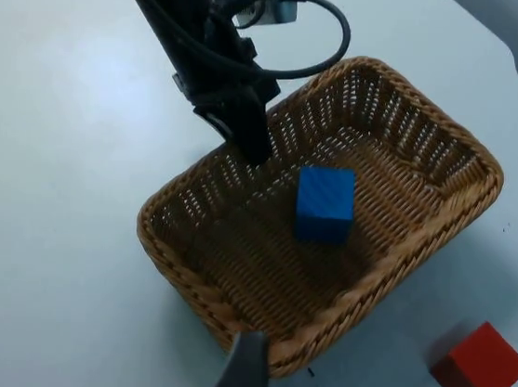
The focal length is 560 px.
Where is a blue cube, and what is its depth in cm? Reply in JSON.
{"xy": [325, 202], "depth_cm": 50.3}
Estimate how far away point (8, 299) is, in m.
0.514
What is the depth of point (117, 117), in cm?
61.2
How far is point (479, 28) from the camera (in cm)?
70.8
